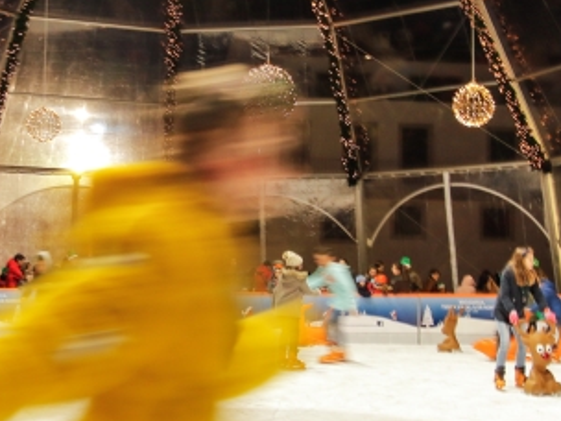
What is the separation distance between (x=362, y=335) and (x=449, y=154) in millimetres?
5128

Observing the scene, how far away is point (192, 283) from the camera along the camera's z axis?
1.61 meters

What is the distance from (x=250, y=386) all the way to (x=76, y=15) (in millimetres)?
17347

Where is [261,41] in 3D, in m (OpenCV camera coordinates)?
(-0.45, -3.85, 18.90)

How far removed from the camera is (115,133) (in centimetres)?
1897

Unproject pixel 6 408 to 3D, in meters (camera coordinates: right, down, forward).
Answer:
(-0.48, 0.35, 1.45)

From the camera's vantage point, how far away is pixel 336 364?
11.4 m

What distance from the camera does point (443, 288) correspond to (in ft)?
59.9

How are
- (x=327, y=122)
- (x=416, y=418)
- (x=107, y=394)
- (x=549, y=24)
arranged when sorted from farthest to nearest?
(x=327, y=122)
(x=549, y=24)
(x=416, y=418)
(x=107, y=394)

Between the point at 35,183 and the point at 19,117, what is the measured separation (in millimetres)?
1562

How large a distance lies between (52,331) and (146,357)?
0.61 ft

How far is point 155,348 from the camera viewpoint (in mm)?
1571

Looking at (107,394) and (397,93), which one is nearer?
(107,394)

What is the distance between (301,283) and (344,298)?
60 centimetres

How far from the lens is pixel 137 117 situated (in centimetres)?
1891

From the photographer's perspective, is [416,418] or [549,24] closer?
[416,418]

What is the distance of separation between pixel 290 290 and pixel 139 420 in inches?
318

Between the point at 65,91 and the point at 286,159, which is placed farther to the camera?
the point at 65,91

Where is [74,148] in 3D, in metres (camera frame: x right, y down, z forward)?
(-4.71, -1.41, 18.72)

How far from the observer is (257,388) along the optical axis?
1995mm

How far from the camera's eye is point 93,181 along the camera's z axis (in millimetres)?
1663

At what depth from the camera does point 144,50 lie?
1863 centimetres

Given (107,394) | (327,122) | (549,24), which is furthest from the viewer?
(327,122)
